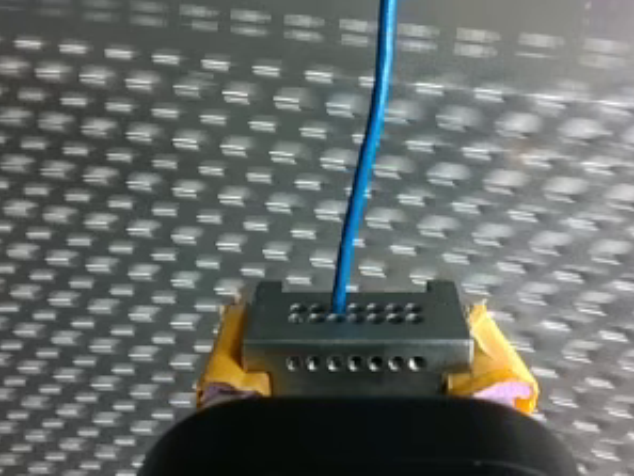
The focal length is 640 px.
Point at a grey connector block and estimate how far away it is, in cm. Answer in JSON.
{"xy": [381, 351], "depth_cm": 11.3}
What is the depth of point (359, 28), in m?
0.22
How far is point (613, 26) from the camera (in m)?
0.20
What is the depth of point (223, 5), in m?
0.23
